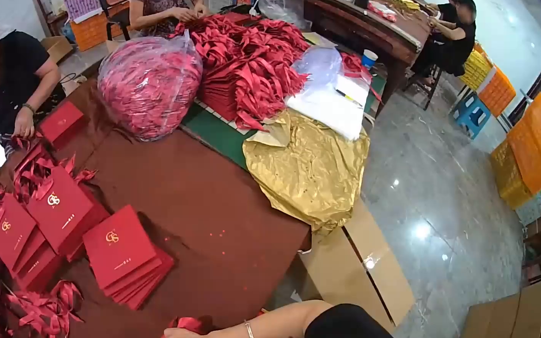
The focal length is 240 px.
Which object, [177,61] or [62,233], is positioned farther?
[177,61]

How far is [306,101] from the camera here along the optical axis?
2.459 ft

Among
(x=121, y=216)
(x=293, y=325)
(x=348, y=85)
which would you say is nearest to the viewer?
(x=293, y=325)

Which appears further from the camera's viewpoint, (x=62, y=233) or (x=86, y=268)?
(x=86, y=268)

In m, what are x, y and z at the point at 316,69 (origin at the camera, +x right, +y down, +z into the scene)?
(0.184, -0.380, 0.828)

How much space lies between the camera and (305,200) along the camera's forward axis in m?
0.566

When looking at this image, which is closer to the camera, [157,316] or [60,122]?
[157,316]

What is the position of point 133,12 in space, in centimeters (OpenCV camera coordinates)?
(-68.7, -88.6, 90.7)

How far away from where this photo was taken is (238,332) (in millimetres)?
299

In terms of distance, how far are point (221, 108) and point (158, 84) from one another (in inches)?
7.58

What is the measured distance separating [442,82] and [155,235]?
372.6cm

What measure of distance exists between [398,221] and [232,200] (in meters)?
1.177

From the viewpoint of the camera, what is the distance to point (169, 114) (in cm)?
57.6

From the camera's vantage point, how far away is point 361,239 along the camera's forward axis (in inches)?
33.16

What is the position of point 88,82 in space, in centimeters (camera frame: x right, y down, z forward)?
(-74.2, -39.9, 72.7)

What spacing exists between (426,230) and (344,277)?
36.98 inches

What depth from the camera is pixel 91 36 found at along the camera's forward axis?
1752mm

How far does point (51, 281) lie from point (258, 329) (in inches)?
19.45

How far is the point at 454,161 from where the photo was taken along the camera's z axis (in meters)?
1.681

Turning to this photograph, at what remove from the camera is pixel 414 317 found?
952mm

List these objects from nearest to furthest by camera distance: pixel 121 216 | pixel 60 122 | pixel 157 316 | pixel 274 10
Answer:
1. pixel 157 316
2. pixel 121 216
3. pixel 60 122
4. pixel 274 10

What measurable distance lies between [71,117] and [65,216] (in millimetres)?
390

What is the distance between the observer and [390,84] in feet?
3.557
